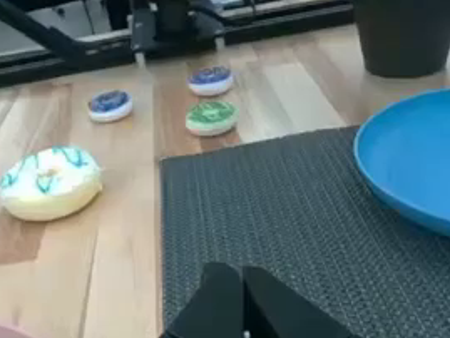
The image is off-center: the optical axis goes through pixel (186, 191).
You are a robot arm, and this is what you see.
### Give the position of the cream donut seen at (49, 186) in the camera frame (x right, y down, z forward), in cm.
-10.5, -0.7, 42.3

